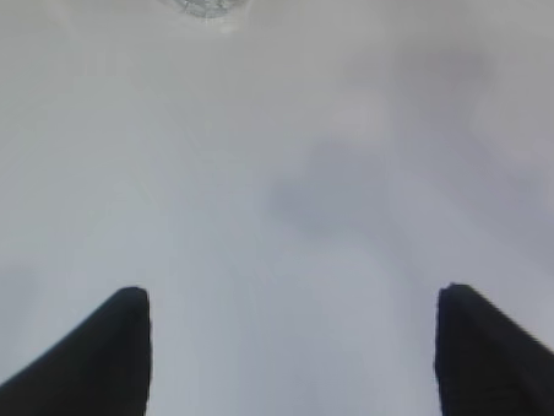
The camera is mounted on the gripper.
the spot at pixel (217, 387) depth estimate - 35.4 cm
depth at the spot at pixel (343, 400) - 35.9 cm
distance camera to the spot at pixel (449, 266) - 39.1 cm
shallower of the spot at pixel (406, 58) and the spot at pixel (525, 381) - the spot at pixel (525, 381)
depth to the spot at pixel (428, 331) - 37.7 cm
